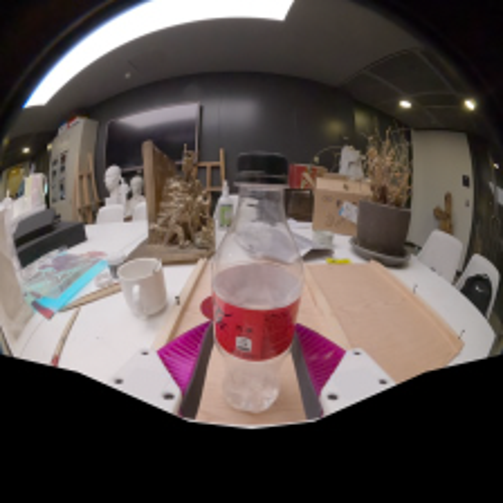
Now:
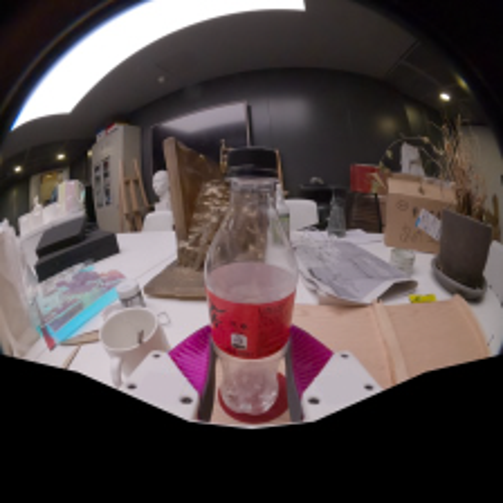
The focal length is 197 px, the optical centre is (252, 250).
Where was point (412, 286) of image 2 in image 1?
[328, 253]
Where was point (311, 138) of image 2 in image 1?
[255, 138]
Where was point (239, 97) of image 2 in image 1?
[193, 97]
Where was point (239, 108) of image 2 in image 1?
[192, 107]
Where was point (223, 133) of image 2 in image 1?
[174, 130]
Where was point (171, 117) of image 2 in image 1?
[128, 113]
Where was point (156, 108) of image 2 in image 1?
[115, 103]
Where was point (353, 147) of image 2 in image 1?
[294, 147]
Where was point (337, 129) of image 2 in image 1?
[281, 130]
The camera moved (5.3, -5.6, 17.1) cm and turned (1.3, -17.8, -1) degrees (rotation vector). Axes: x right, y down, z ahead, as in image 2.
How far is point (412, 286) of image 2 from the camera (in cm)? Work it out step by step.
In image 1: (328, 253)
Lens distortion: too large to triangulate
Depth by eye ≈ 35.5 cm
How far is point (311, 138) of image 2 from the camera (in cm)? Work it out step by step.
In image 1: (255, 138)
Lens distortion: too large to triangulate
Depth by eye ≈ 199.9 cm
